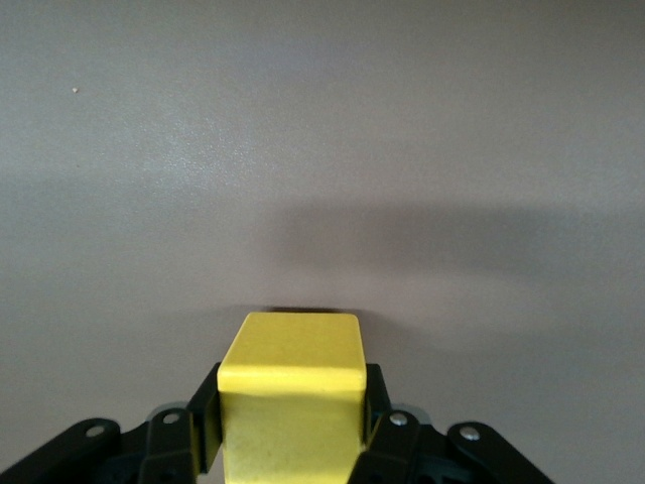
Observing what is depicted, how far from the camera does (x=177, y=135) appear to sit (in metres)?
0.177

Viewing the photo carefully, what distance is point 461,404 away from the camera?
0.189m

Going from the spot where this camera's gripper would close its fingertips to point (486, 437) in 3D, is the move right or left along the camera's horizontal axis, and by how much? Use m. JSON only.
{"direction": "right", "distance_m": 0.054}

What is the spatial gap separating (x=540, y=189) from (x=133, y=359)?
21.0 cm

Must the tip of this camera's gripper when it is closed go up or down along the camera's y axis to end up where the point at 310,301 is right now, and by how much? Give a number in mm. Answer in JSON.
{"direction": "up", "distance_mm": 32}

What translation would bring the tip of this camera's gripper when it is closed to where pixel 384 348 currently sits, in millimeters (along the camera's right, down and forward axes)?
(39, -10, 23)

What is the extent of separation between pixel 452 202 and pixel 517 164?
1.29 inches

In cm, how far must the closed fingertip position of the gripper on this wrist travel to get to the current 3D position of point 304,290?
4.3

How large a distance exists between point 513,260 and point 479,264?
0.016 metres

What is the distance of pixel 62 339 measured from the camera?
194mm

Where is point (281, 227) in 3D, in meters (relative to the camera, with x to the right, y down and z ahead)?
(-0.020, -0.007, 0.181)

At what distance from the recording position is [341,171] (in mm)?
176

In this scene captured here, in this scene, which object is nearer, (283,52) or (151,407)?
(283,52)

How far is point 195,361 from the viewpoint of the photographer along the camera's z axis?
0.630 ft

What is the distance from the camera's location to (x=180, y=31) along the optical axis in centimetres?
17.0

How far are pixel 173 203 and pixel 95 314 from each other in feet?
0.228

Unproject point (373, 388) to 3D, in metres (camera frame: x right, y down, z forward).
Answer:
(0.017, 0.050, 0.134)

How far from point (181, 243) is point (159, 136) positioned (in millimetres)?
50

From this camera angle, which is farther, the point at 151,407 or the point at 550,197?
the point at 151,407

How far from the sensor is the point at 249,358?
136 millimetres

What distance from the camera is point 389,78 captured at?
0.169 metres

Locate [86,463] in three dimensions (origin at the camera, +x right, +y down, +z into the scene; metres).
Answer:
(-0.060, 0.055, 0.097)

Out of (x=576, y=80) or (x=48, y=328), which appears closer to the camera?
(x=576, y=80)

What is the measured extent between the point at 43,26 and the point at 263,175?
0.118 metres

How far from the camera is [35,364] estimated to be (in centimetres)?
19.7
